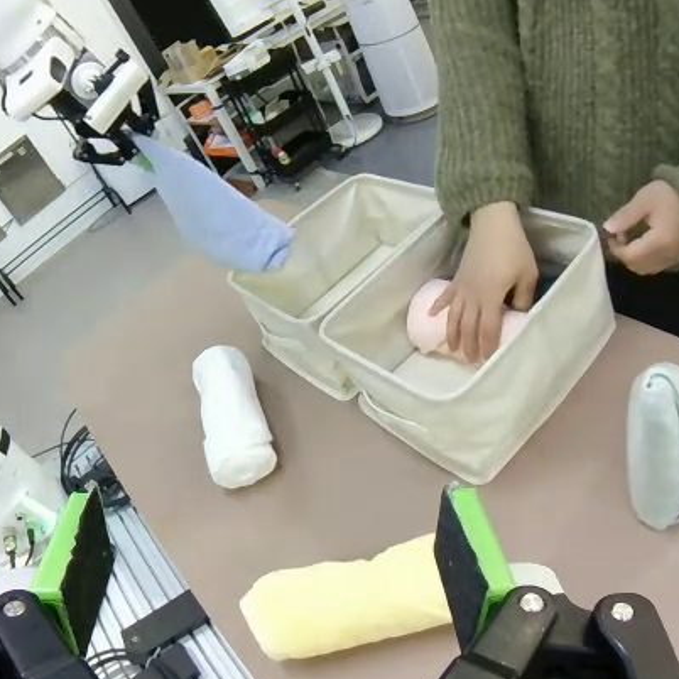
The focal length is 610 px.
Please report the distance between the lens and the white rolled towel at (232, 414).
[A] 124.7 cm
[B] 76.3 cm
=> B
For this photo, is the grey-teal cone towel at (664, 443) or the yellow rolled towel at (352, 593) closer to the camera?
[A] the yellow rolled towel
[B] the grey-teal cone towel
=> B
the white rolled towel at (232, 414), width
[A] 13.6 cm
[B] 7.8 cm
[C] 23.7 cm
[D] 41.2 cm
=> B
